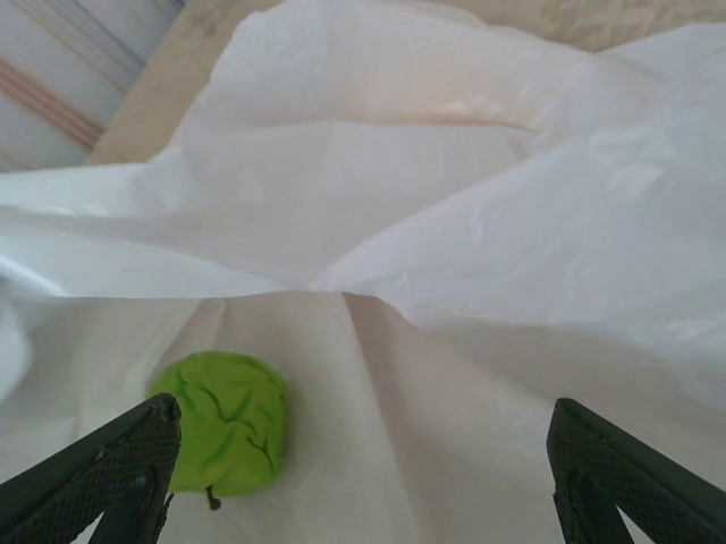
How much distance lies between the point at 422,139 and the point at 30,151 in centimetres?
48.0

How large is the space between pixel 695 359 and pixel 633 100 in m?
0.13

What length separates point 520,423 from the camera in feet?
0.63

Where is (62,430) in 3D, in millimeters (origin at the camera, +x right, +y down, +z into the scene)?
(-216, 117, 321)

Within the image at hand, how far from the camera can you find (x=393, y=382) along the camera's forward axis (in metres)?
0.22

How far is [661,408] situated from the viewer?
0.17m

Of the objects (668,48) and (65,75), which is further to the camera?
(65,75)

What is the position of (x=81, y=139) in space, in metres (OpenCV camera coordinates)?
(-0.343, -0.159, 0.543)

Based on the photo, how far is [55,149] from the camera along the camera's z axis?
52.4 cm

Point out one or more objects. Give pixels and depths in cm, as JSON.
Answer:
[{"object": "green apple", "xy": [221, 422], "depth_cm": 19.8}]

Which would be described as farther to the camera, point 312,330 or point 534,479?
point 312,330

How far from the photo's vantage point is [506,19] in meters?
0.29

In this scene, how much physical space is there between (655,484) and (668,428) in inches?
5.18

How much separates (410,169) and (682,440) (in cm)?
18.6

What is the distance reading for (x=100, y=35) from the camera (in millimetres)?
535

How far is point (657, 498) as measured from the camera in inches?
2.47

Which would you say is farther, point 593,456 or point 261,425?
point 261,425

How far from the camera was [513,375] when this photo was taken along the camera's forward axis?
7.87 inches
